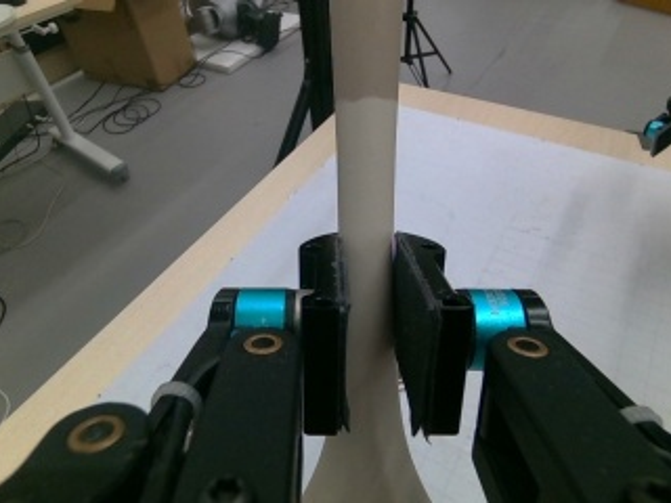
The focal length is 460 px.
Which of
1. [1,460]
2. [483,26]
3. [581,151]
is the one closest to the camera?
[1,460]

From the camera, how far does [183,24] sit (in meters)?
2.14

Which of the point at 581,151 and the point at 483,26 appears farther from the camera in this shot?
the point at 483,26

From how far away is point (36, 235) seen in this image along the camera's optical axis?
1.52m

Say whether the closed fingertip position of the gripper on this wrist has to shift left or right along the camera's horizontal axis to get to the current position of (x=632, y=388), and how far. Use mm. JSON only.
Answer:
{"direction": "right", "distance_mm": 256}

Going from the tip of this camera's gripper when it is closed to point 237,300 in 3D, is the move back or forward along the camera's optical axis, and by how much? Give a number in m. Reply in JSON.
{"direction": "back", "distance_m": 0.032}

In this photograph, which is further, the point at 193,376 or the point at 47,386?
the point at 47,386

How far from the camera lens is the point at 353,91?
0.09 m

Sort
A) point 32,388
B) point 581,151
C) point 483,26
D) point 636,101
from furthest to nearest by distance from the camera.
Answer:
point 483,26
point 636,101
point 32,388
point 581,151

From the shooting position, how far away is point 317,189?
61.4cm

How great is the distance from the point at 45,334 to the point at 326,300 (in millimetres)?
1452

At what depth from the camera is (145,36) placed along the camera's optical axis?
1.98 meters

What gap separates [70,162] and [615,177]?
6.222 ft

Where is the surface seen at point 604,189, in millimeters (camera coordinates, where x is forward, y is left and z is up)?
(584, -342, 79)

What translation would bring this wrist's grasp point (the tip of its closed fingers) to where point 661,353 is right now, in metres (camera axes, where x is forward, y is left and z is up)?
(0.314, -0.296, -0.087)

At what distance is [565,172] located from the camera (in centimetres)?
61.0

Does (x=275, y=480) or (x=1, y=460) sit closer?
(x=275, y=480)

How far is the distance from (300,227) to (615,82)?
2032mm

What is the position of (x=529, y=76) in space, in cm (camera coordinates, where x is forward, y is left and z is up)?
(208.3, -87.9, 79.6)

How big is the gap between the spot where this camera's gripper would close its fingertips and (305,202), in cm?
49.2

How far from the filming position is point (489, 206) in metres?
0.57

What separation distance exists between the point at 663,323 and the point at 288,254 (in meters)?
0.39

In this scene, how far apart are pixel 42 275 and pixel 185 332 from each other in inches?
47.38

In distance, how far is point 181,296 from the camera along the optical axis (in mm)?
504

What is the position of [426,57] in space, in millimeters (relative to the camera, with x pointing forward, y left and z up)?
(2242, -445, 953)

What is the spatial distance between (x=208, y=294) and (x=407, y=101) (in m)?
0.48

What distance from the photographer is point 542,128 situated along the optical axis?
700 mm
